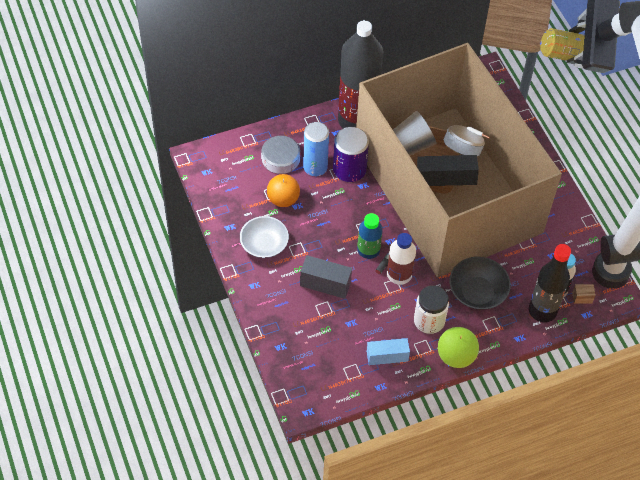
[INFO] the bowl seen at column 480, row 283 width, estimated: 0.12 metres
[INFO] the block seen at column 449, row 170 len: 0.12 metres
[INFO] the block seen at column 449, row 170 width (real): 0.06 metres
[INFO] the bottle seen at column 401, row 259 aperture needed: 0.05 metres
